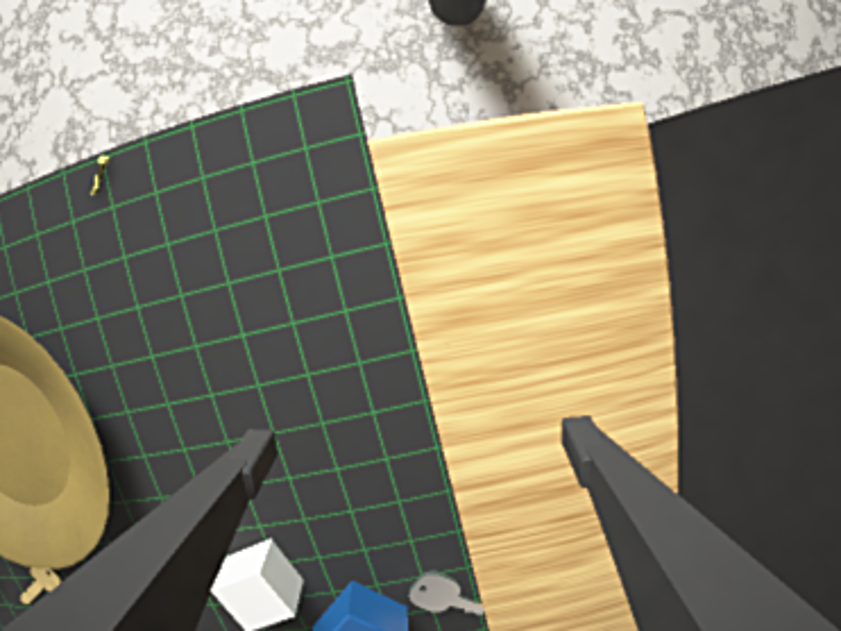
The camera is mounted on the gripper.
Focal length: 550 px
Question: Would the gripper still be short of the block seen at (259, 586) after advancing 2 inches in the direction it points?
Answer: yes

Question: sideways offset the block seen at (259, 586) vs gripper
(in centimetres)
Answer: left: 7.8 centimetres

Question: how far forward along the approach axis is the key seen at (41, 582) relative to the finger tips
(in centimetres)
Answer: approximately 8.7 centimetres

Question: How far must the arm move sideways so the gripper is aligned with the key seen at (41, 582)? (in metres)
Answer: left: 0.242 metres

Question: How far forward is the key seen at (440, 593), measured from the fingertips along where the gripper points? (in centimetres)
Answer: approximately 10.3 centimetres

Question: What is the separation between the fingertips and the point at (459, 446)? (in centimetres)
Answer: approximately 13.1 centimetres

